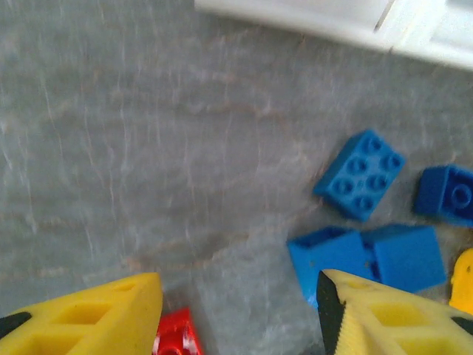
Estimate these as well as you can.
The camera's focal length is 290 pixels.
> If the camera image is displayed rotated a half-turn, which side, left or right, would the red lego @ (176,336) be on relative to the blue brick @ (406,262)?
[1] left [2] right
2
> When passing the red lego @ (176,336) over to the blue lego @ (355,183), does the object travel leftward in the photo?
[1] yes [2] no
2
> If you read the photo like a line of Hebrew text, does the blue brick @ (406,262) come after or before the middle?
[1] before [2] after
1
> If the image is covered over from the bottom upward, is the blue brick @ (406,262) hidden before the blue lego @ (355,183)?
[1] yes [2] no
1
